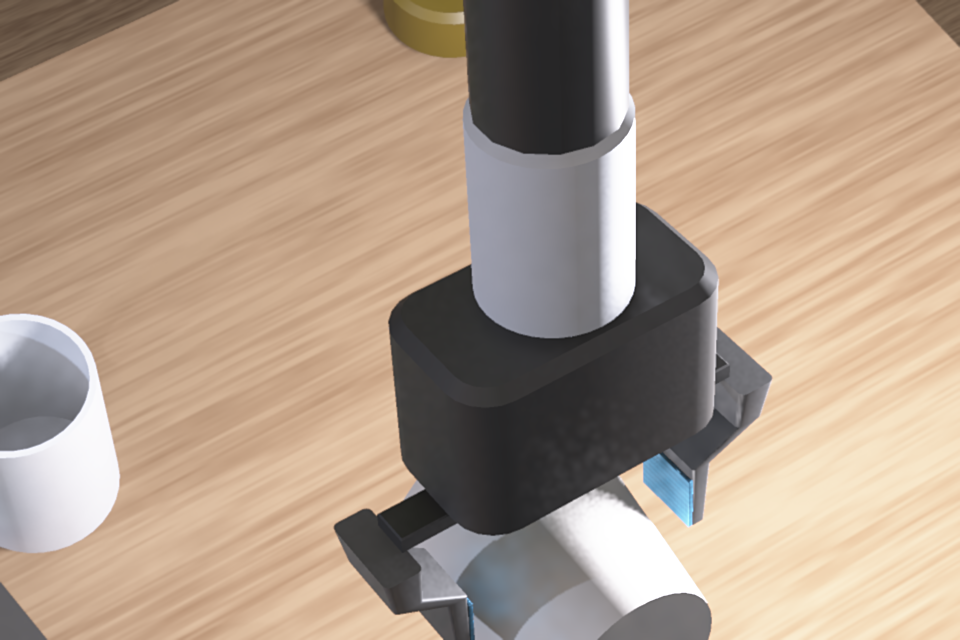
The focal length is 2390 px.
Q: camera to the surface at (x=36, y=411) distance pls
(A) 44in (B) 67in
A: A
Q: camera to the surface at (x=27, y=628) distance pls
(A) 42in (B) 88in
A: A
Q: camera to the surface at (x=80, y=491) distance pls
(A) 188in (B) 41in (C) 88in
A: B
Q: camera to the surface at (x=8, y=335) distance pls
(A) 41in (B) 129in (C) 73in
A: A
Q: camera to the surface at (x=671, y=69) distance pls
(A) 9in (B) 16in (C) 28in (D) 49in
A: D
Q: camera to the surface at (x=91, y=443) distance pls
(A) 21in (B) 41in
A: B
